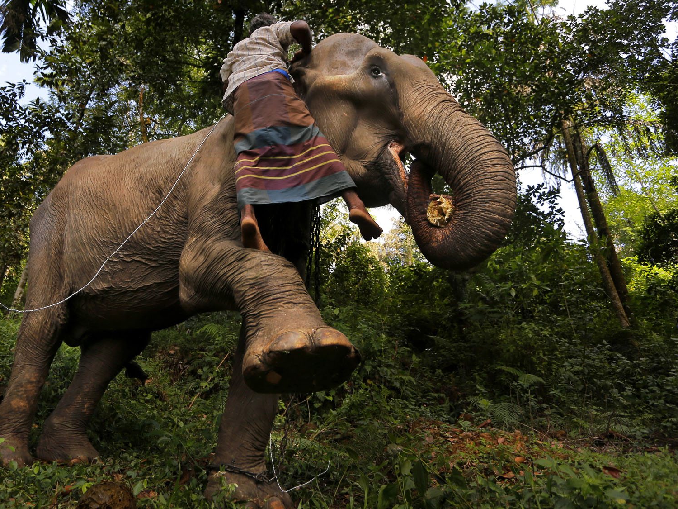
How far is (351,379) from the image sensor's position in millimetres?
6005

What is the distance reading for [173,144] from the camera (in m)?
3.86

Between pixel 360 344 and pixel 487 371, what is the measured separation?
1.54 meters

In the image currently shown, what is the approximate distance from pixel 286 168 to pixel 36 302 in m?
2.13

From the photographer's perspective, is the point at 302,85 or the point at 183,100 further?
the point at 183,100

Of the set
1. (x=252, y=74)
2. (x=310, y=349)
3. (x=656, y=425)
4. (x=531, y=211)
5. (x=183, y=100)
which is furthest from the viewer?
(x=183, y=100)

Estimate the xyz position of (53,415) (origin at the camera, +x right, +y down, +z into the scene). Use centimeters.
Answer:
(-192, 108, 401)

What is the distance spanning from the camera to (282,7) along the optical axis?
8993 millimetres

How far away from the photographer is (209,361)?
6353 millimetres

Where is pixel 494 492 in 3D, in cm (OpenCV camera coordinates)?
(71, 109, 275)

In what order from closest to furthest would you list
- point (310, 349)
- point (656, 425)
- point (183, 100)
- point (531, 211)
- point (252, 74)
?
point (310, 349)
point (252, 74)
point (656, 425)
point (531, 211)
point (183, 100)

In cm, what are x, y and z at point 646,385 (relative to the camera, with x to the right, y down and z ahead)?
(307, 131, 600)

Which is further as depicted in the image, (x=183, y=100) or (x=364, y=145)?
(x=183, y=100)

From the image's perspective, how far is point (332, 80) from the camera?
3310 mm

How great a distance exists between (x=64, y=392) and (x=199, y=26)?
230 inches

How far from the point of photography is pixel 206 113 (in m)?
10.2

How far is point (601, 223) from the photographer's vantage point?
10145mm

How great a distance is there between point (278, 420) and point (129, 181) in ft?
7.56

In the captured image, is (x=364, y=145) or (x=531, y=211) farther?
(x=531, y=211)

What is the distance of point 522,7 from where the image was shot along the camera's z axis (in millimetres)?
8803

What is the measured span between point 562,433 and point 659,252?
245 inches

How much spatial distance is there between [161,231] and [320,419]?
2615 mm

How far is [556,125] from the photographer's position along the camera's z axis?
8.58m
